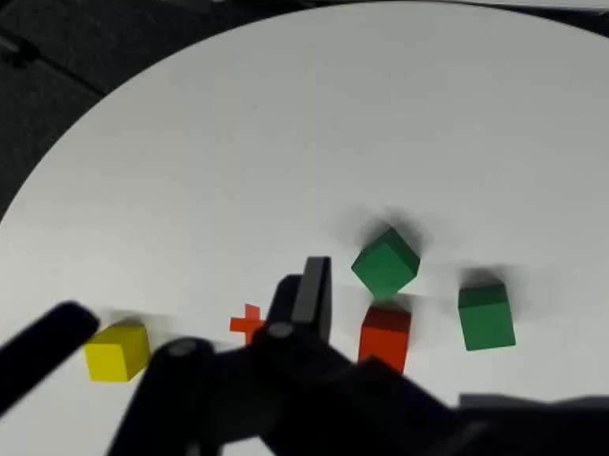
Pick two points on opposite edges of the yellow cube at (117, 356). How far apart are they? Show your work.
Real span ≈ 6.7 cm
Edge pixels: (114, 325), (121, 381)
Span in pixels = sqrt((121 - 114)^2 + (381 - 325)^2) = 56 px
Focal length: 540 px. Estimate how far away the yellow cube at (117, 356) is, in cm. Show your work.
Distance = focal length * real span / span in pixels = 540 * 6.7 / 56 = 64.6 cm
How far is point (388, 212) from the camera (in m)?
0.580
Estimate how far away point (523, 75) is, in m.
0.526
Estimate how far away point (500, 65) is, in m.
0.528
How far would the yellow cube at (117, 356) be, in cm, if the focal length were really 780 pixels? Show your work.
Distance = focal length * real span / span in pixels = 780 * 6.7 / 56 = 93.3 cm
